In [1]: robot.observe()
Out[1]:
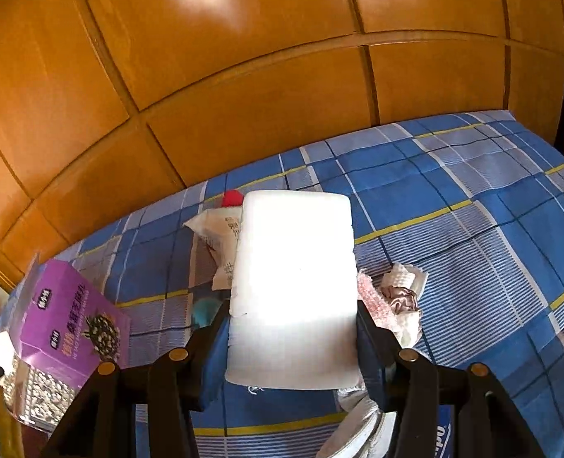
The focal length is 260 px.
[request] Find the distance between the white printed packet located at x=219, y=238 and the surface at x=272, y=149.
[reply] Looks like 26.2 centimeters.
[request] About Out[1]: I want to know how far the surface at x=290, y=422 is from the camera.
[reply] 14.8 centimeters from the camera.
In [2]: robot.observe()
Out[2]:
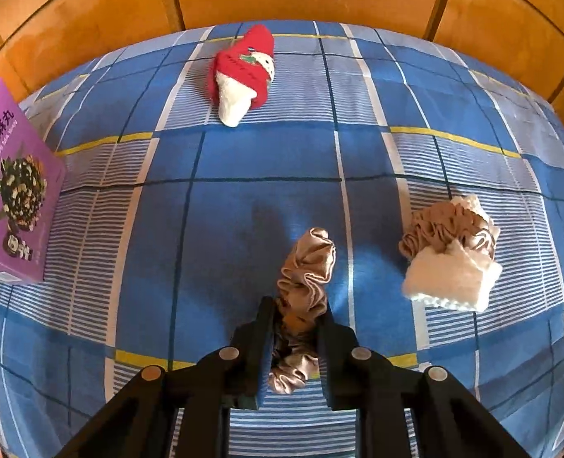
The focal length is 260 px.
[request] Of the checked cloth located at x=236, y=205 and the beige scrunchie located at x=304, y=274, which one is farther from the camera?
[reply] That's the checked cloth.
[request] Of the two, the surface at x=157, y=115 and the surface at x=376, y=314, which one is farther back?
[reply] The farther one is the surface at x=157, y=115.
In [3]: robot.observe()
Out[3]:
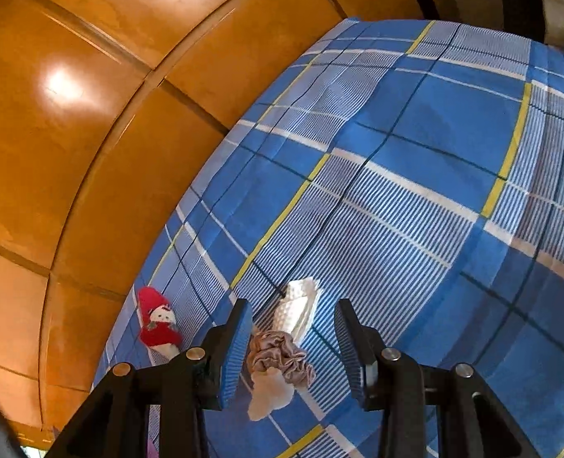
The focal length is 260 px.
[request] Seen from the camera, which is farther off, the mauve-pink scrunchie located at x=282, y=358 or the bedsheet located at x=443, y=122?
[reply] It would be the bedsheet.
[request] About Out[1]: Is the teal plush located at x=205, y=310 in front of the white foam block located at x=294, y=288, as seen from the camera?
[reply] No.
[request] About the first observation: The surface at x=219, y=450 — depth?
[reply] It's about 14.1 centimeters away.
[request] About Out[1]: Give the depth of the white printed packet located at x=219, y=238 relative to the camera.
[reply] It's 21.7 centimeters away.
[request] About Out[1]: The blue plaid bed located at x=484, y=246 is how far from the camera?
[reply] Maybe 19.1 centimeters.
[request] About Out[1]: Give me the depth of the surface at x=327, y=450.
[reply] Maybe 10.6 centimeters.
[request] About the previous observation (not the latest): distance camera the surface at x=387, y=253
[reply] 13.0 centimeters from the camera.
